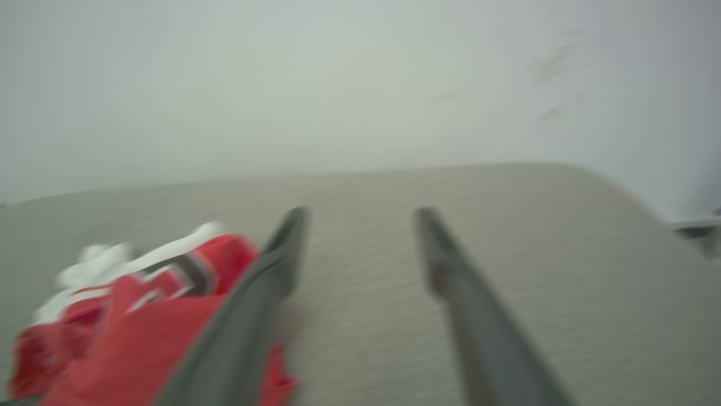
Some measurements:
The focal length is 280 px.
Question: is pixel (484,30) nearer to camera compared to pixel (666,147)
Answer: Yes

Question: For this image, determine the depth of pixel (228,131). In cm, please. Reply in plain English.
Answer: Roughly 57.7 cm.

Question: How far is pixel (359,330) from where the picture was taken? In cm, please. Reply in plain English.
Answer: Estimated at 21.2 cm.

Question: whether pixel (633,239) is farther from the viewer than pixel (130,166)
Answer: No

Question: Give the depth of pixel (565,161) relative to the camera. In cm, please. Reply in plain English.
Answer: 57.5 cm or so.

